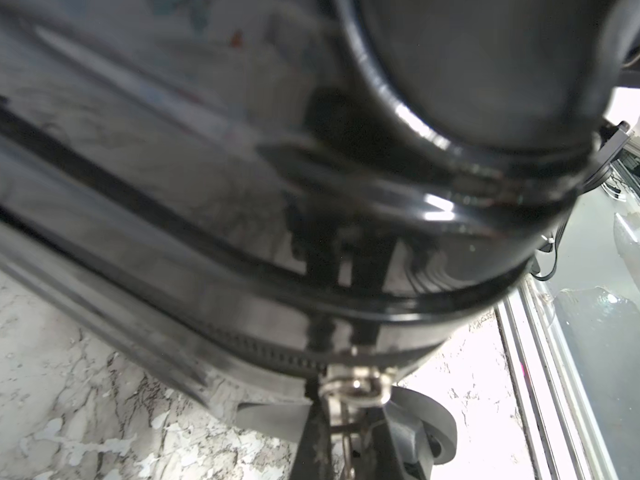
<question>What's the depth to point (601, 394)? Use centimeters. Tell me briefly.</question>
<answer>Depth: 31.7 cm.</answer>
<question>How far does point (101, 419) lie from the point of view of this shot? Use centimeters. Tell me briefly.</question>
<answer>Roughly 17.0 cm from the viewpoint.</answer>
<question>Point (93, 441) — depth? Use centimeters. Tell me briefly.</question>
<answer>The depth is 16.4 cm.</answer>
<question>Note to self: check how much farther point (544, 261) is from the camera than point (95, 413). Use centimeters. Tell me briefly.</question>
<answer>24.8 cm, approximately.</answer>
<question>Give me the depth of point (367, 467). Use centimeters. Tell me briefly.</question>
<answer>That's 6.5 cm.</answer>
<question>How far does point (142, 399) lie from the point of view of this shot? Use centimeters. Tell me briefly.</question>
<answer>18.0 cm or so.</answer>
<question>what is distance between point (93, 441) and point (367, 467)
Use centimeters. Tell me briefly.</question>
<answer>About 16.7 cm.</answer>
